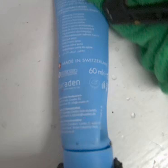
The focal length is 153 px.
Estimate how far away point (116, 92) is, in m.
0.108
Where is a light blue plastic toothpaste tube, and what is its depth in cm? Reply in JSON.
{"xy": [82, 80], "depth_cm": 8.8}
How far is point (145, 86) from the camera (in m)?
0.111
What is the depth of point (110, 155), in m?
0.086
